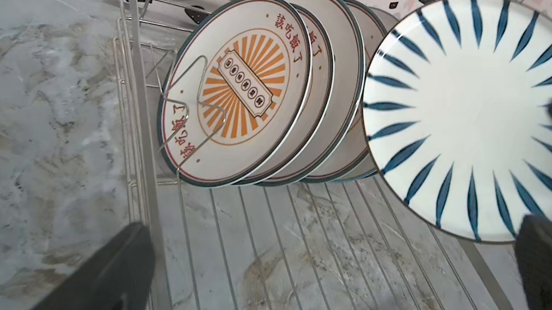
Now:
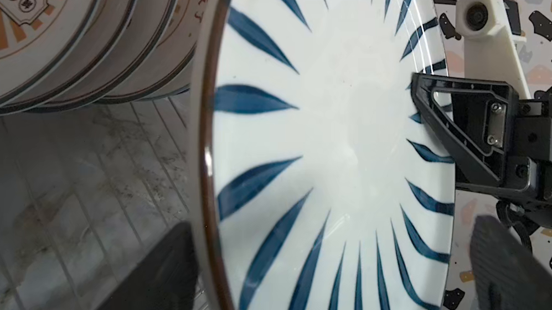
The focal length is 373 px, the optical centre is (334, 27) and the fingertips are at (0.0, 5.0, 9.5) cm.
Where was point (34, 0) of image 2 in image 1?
[263, 98]
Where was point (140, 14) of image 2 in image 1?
[333, 106]
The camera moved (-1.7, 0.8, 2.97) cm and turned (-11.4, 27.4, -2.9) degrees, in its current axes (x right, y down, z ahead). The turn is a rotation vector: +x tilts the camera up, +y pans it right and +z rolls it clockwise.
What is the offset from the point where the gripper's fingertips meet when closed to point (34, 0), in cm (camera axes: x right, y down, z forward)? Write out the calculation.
Match in image 1: (263, 98)
Lens distortion: small, but non-square pixels can throw off triangulation
Depth ≈ 25.0 cm
Right of the camera = (x - centre x) * depth / focal length = (34 - 334) * 25.0 / 373 = -20.1 cm
Down from the camera = (y - centre y) * depth / focal length = (0 - 27) * 25.0 / 373 = -1.8 cm
Offset = (right, down, depth) - fingertips = (-20.1, -1.8, 25.0) - (0.0, 5.0, 9.5) = (-20.1, -6.8, 15.5) cm
Between the fingers? no
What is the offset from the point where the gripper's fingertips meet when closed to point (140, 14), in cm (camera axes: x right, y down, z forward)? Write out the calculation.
Match in image 1: (333, 106)
Lens distortion: small, but non-square pixels can throw off triangulation
Depth ≈ 27.4 cm
Right of the camera = (x - centre x) * depth / focal length = (140 - 334) * 27.4 / 373 = -14.3 cm
Down from the camera = (y - centre y) * depth / focal length = (14 - 27) * 27.4 / 373 = -1.0 cm
Offset = (right, down, depth) - fingertips = (-14.3, -1.0, 27.4) - (0.0, 5.0, 9.5) = (-14.3, -6.0, 17.9) cm
Between the fingers? no
